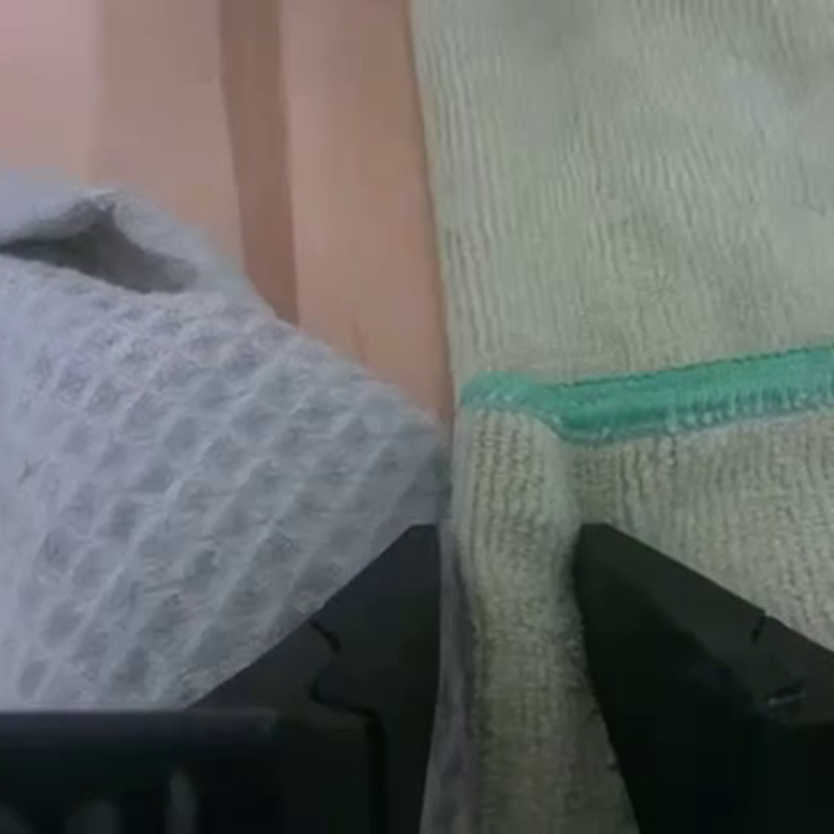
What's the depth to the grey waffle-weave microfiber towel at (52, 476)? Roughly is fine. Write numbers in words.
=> Four inches.
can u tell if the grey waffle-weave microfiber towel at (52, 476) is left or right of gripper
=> Left.
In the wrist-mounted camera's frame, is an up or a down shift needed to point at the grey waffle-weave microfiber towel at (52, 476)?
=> Up.
